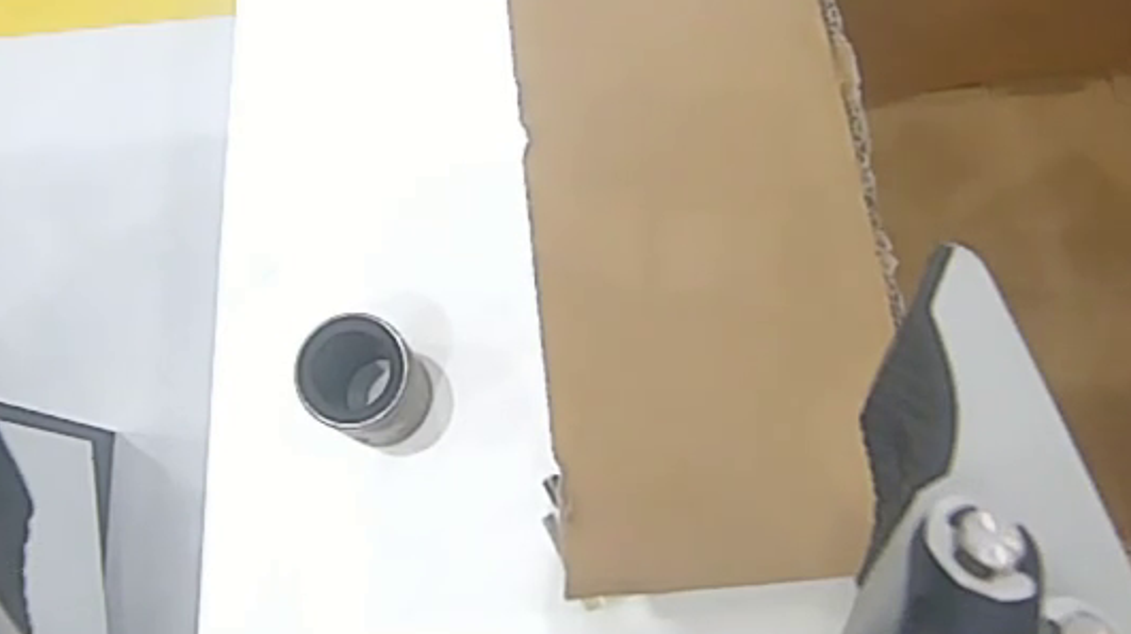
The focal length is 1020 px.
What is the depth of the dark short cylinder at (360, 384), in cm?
43.6
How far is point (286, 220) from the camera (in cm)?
54.8
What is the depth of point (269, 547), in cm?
49.3
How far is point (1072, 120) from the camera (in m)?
0.51
